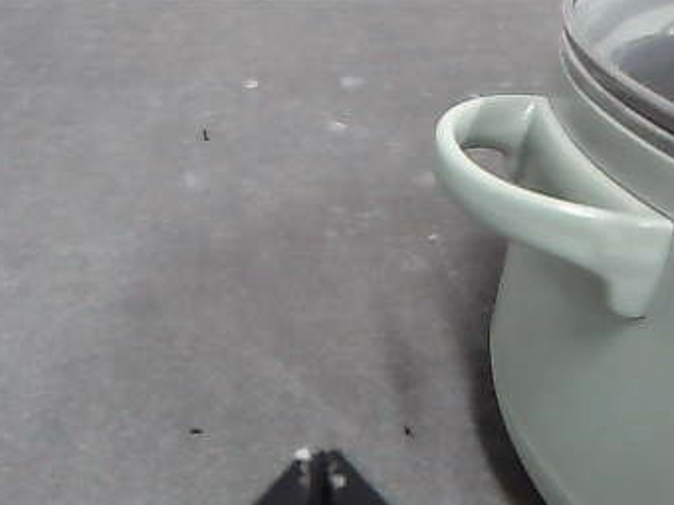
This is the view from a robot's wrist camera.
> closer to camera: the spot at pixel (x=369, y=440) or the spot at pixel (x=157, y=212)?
the spot at pixel (x=369, y=440)
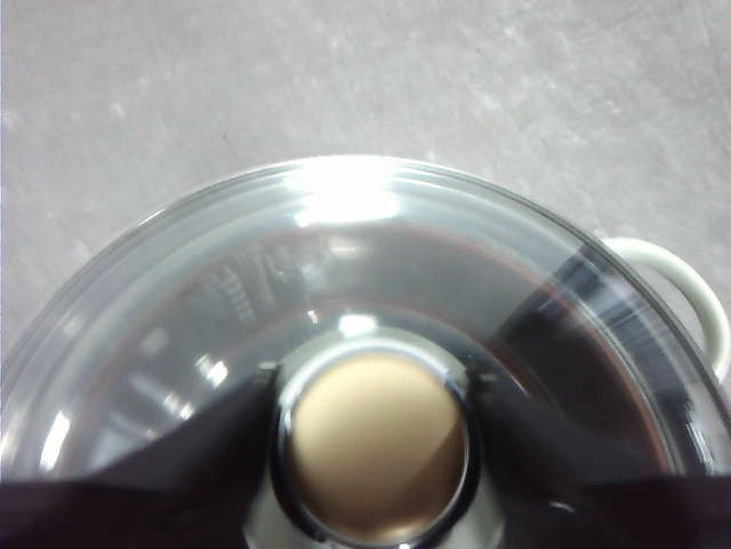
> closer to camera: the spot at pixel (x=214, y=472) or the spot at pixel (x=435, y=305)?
the spot at pixel (x=214, y=472)
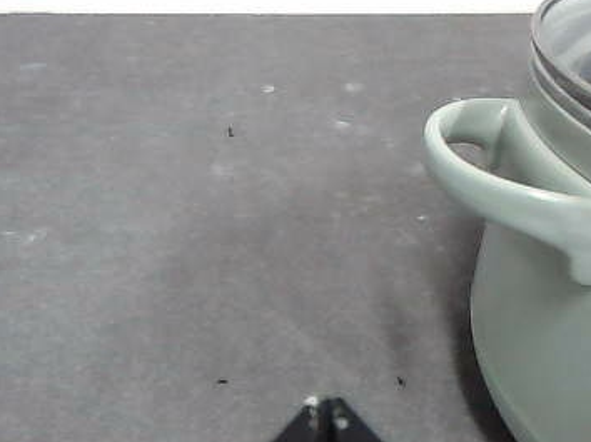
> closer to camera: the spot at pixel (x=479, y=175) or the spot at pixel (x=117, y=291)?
the spot at pixel (x=479, y=175)
